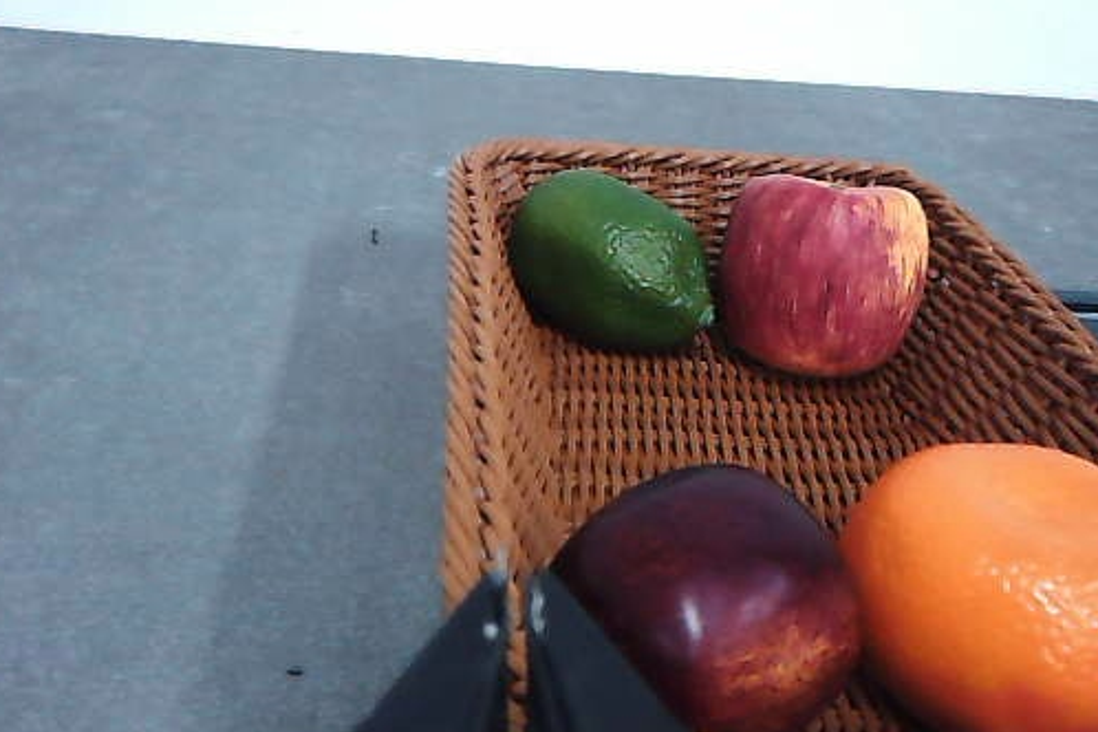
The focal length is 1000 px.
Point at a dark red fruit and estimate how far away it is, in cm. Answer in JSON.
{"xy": [719, 596], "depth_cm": 19.8}
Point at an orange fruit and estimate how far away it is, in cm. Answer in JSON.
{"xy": [1021, 591], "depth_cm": 20.6}
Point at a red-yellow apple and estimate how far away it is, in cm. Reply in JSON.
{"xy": [823, 272], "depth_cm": 33.1}
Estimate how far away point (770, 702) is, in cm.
19.7
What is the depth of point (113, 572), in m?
0.279
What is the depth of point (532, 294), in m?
0.373
